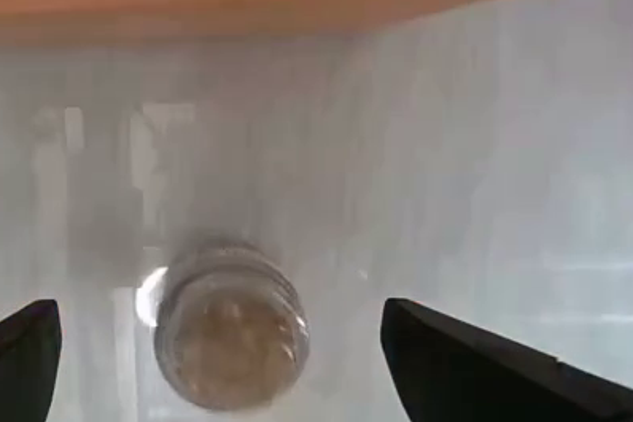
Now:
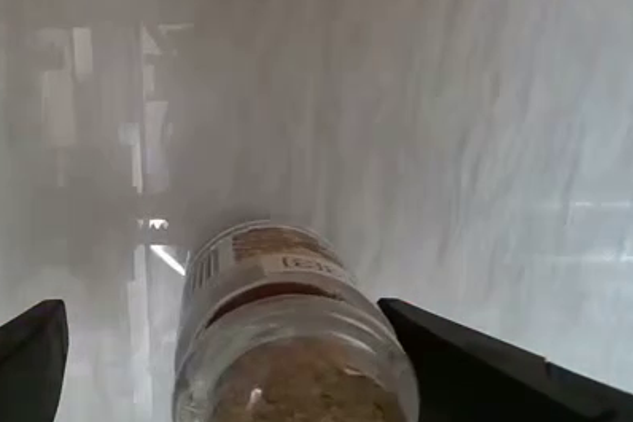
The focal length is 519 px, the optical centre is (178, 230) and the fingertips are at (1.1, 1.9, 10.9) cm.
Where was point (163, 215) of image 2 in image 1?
[153, 244]
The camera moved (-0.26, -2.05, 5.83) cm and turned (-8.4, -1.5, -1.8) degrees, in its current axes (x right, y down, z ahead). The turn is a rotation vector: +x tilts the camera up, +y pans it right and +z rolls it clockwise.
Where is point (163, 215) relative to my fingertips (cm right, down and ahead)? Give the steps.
In image 1: (153, 244)
Lens distortion: small
Corrected for the turn = (153, 244) rotated by (8.4, 1.5, 1.8) degrees = (167, 167)
Shift in y = 167 - 215 = -48 px
Pixels from centre = 167 - 230 = -63 px
Depth = (focal length · move down - pixels from centre · move ahead) / shift = (519 · (-2.05) - (-63) · 5.83) / (-48) = (-1063.95 - (-367.29)) / (-48) = -696.66 / (-48) = 14.5 cm
Right of the camera = (x - centre x) · depth / focal length = (163 - 178) · 14.5 / 519 = -0.4 cm
Down from the camera = (y - centre y) · depth / focal length = (215 - 230) · 14.5 / 519 = -0.4 cm
From the fingertips = (right, down, depth) - fingertips = (-0.4, -0.4, 14.5) - (1.1, 1.9, 10.9) = (-1.5, -2.3, 3.6) cm
Between the fingers? no
